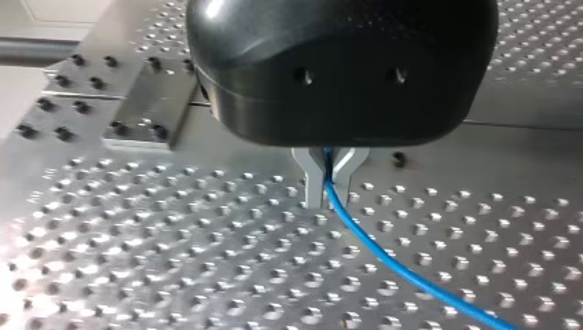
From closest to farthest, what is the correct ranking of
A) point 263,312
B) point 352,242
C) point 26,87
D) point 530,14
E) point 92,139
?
point 263,312 → point 352,242 → point 92,139 → point 530,14 → point 26,87

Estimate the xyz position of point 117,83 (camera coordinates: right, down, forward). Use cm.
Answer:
(-14.7, -7.8, 34.6)

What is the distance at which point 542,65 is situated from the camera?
354 mm

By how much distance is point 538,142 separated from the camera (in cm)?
29.6

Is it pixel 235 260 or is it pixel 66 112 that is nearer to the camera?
pixel 235 260

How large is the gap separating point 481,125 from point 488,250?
0.108 m

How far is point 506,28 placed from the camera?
0.392 metres

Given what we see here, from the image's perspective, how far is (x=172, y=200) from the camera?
0.878ft

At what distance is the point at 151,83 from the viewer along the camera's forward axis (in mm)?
339

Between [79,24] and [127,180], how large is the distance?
168.2 cm

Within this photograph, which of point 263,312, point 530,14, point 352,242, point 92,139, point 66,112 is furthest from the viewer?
point 530,14

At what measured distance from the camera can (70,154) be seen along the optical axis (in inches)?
11.60

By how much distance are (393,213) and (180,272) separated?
131 mm

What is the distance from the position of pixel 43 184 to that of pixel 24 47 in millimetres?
240

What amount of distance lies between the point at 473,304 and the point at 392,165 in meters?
0.102

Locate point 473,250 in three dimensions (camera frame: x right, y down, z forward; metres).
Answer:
(0.102, 0.042, 0.241)

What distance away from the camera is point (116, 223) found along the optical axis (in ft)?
0.841

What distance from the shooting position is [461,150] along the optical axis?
0.956 ft

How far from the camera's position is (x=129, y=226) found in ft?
0.836

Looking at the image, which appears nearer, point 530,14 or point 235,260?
point 235,260

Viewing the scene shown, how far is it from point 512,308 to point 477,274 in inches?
0.92

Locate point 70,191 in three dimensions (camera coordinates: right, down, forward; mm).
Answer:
(-146, 9, 272)

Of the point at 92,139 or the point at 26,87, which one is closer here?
the point at 92,139
